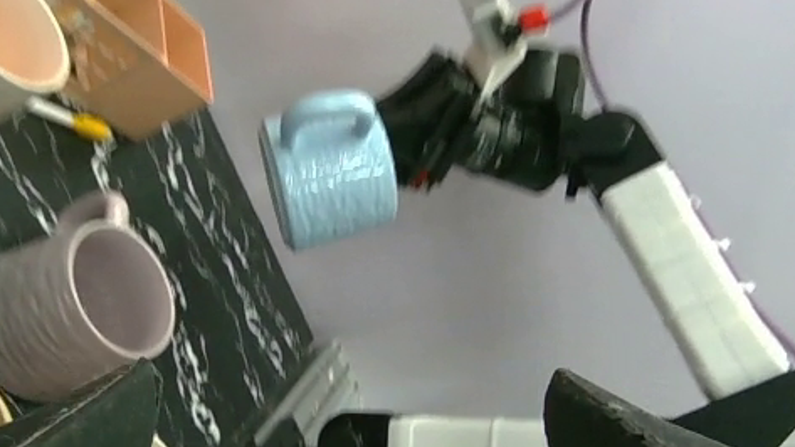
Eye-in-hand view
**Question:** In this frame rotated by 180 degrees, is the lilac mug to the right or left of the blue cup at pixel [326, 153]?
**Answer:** Right.

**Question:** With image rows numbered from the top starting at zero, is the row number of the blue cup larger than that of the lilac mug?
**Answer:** No.

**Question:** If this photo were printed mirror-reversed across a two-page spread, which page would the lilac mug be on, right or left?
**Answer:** Right.

